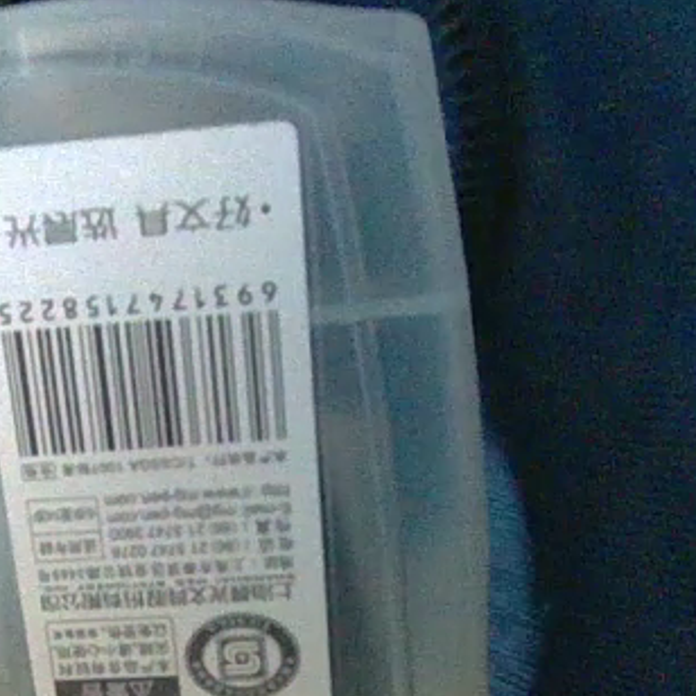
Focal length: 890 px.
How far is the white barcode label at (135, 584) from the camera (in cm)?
6.8
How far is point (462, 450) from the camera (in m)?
0.07
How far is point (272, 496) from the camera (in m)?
0.07
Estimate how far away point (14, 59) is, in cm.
6.1
